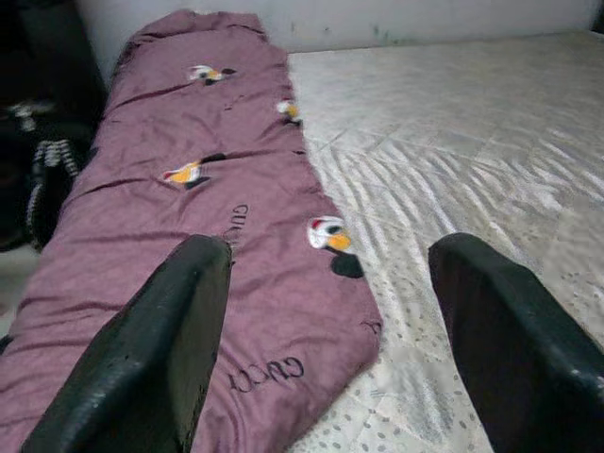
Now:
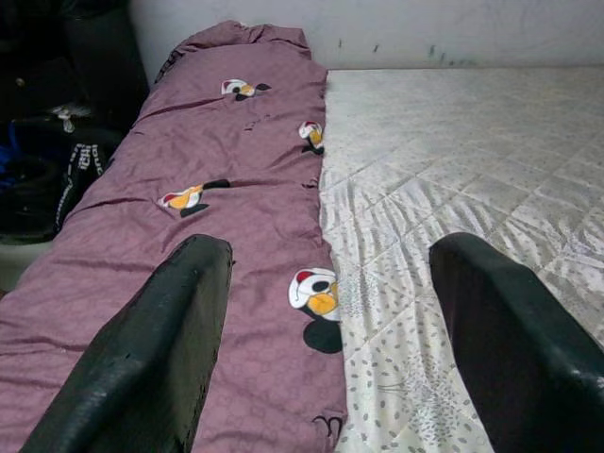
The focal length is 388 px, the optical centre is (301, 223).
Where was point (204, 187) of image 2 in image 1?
[202, 161]
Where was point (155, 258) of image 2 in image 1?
[174, 225]
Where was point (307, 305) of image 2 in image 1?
[327, 244]
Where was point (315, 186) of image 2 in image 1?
[304, 152]
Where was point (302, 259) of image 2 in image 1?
[313, 209]
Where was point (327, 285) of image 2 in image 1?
[338, 228]
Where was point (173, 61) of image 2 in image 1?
[130, 53]
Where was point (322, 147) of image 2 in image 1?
[300, 120]
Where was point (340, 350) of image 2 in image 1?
[363, 276]
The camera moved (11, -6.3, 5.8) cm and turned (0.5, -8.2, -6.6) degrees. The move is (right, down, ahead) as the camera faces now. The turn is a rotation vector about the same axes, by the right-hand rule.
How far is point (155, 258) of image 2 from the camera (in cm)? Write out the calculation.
Same point in image 1: (174, 225)
Lens distortion: small
With the camera's turn undone = (174, 225) rotated by (-0.5, 8.2, 6.6) degrees = (233, 217)
Parallax in x = 233 - 155 = 78 px
Pixels from centre = 233 - 301 = -68 px
Depth = (focal length × move right - pixels from centre × move ahead) / parallax = (388 × 11 - (-68) × 5.8) / 78 = (4268 - (-394.4)) / 78 = 4662.4 / 78 = 59.8 cm
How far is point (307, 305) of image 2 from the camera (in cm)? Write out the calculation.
Same point in image 1: (327, 244)
Lens distortion: small
With the camera's turn undone = (327, 244) rotated by (-0.5, 8.2, 6.6) degrees = (381, 254)
Parallax in x = 381 - 307 = 74 px
Pixels from centre = 381 - 301 = 80 px
Depth = (focal length × move right - pixels from centre × move ahead) / parallax = (388 × 11 - 80 × 5.8) / 74 = (4268 - 464) / 74 = 3804 / 74 = 51.4 cm
